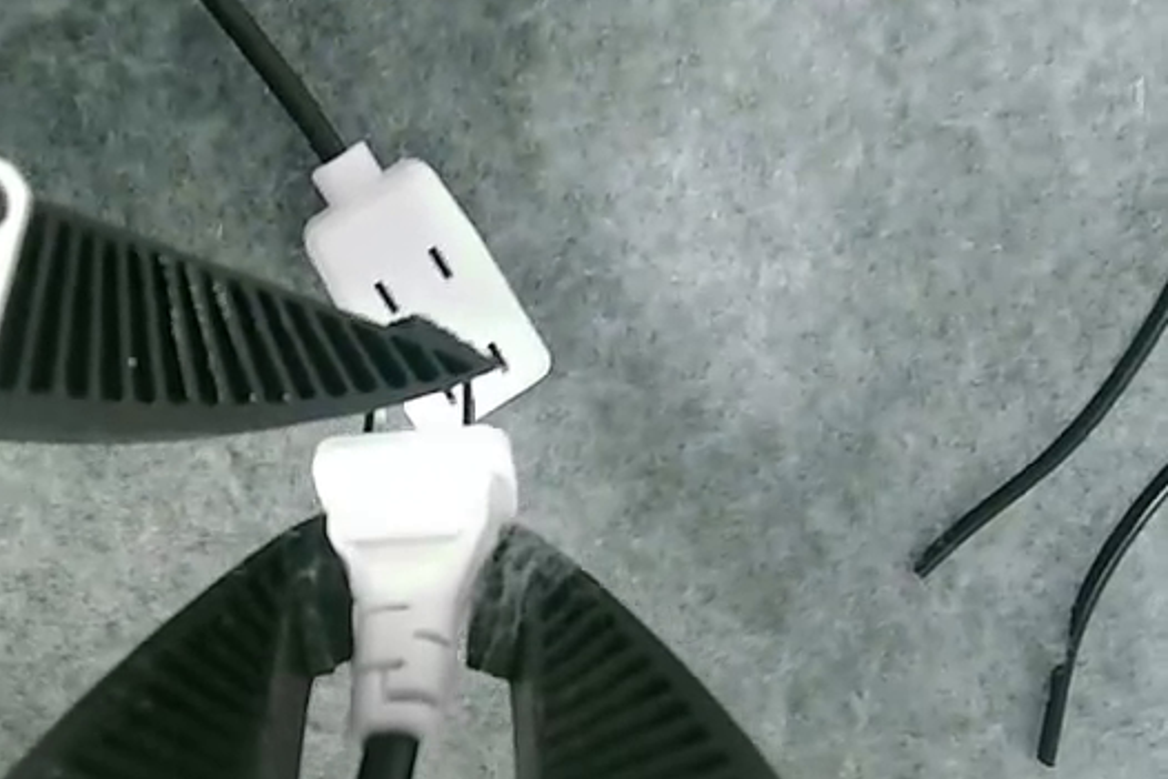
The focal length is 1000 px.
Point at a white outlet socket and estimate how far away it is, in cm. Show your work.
Pixel: (416, 269)
Opposite edges: (335, 161), (499, 407)
Span in the image = sqrt((499 - 335)**2 + (407 - 161)**2) = 296 px
Physical span ~ 5.7 cm
Depth = focal length * physical span / span in the image = 1000 * 5.7 / 296 = 19.3 cm
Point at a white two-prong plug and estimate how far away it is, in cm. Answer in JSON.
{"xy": [409, 513], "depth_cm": 11.1}
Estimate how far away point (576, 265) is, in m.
0.21
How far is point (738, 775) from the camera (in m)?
0.08
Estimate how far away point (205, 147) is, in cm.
19.8
